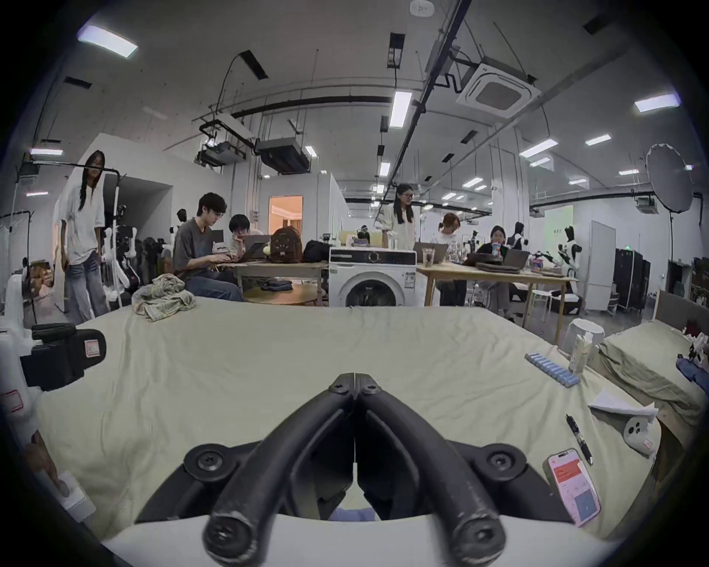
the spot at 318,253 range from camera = 1530 millimetres
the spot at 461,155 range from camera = 6352 millimetres
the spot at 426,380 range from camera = 436 millimetres
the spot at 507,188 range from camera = 4753 millimetres
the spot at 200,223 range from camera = 1388 millimetres
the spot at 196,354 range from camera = 460 millimetres
